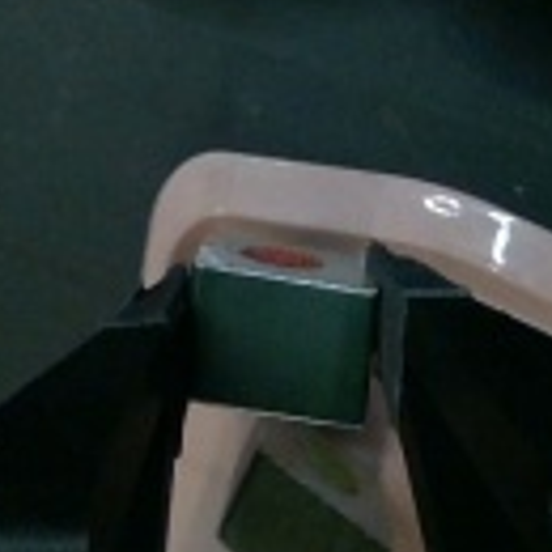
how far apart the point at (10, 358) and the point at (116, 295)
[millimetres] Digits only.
37
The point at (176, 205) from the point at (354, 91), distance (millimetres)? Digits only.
53
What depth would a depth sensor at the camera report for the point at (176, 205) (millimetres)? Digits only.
177
